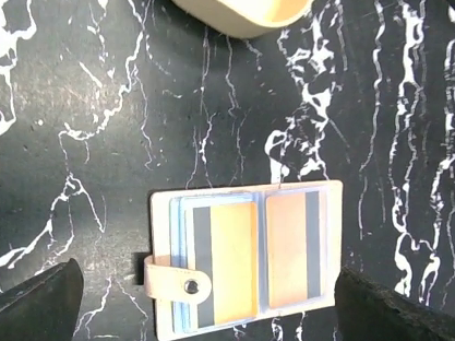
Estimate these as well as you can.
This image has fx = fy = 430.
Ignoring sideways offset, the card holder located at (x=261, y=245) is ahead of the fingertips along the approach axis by 10.8 cm.
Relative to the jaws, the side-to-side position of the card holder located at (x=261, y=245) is 3.7 cm to the right.
